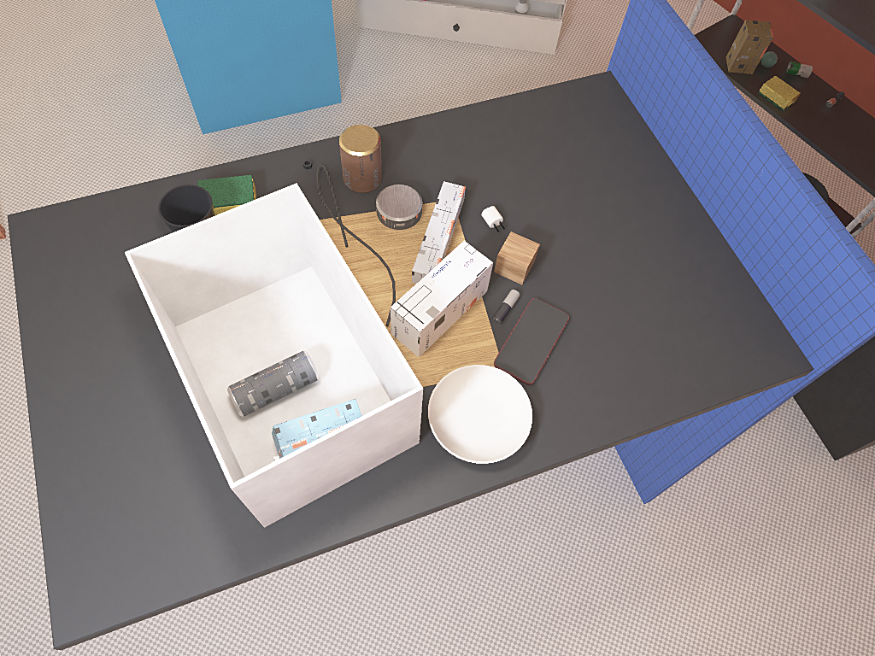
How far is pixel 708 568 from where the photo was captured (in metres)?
1.898

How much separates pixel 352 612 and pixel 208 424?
1.153 metres

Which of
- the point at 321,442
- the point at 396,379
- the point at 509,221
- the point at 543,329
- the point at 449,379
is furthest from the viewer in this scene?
the point at 509,221

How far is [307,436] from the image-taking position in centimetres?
95.2

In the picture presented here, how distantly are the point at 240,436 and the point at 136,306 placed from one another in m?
0.309

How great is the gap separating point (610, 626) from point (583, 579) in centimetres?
13.4

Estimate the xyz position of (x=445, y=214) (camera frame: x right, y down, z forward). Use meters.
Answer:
(0.015, -0.204, 1.218)

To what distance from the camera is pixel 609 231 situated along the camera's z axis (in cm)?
127.1

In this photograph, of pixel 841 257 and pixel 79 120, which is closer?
pixel 841 257

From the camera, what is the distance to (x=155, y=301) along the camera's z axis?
991 mm

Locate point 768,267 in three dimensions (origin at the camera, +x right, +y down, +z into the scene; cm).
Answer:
(58.2, -10.6, 118.9)

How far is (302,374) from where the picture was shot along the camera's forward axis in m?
1.049

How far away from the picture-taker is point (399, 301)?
3.503 ft

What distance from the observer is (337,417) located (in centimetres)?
97.0

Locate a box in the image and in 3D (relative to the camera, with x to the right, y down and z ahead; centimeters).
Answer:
(440, 298), at (0.5, -4.7, 107.4)

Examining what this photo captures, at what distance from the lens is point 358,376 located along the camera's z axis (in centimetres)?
110.3

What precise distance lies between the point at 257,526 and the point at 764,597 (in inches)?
60.26

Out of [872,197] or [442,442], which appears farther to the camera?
[872,197]
